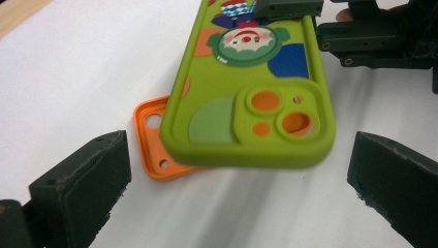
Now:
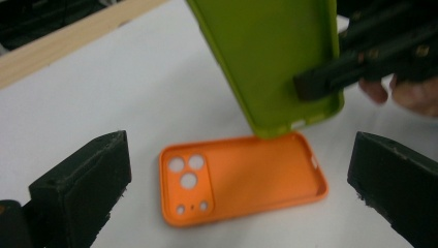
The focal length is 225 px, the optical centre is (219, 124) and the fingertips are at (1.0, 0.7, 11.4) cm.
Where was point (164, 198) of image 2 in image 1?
[145, 156]
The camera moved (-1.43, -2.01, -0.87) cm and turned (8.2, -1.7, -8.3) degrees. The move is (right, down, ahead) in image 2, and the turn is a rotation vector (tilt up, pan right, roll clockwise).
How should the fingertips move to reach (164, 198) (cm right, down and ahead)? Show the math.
Match in image 1: (145, 156)
Lens distortion: small
Without the rotation = (145, 156) rotated by (-8.2, 1.7, 8.3) degrees = (144, 178)
Parallax in x = 144 - 164 = -20 px
Pixels from centre = 144 - 219 = -75 px
Depth = (focal length * move right - pixels from centre * move ahead) / parallax = (225 * (-1.43) - (-75) * (-0.87)) / (-20) = (-321.75 - 65.25) / (-20) = -387 / (-20) = 19.4 cm
Right of the camera = (x - centre x) * depth / focal length = (164 - 219) * 19.4 / 225 = -4.7 cm
Down from the camera = (y - centre y) * depth / focal length = (198 - 124) * 19.4 / 225 = 6.4 cm
From the fingertips = (right, down, depth) - fingertips = (-4.7, 6.4, 19.4) - (1.0, 0.7, 11.4) = (-5.7, 5.7, 8.0) cm
If I closed now, would that point be between the fingertips? no
